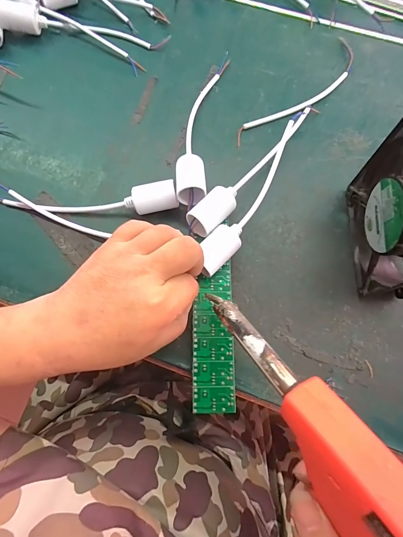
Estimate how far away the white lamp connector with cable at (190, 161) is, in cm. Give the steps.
Opposite edges: (225, 55), (199, 201)
Real size ≈ 16.0 cm
Apparent size = √((225 - 199)² + (201 - 55)²) = 148 px
Focal length ≈ 290 px
Depth = focal length · real size / apparent size = 290 · 16.0 / 148 = 31.4 cm
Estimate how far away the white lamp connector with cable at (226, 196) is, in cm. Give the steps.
Opposite edges: (187, 224), (311, 107)
Real size ≈ 17.4 cm
Apparent size = √((311 - 187)² + (224 - 107)²) = 170 px
Depth = focal length · real size / apparent size = 290 · 17.4 / 170 = 29.7 cm
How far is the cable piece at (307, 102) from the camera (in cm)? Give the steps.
Opposite edges: (238, 146), (349, 46)
Real size ≈ 17.9 cm
Apparent size = √((349 - 238)² + (146 - 46)²) = 149 px
Depth = focal length · real size / apparent size = 290 · 17.9 / 149 = 34.8 cm
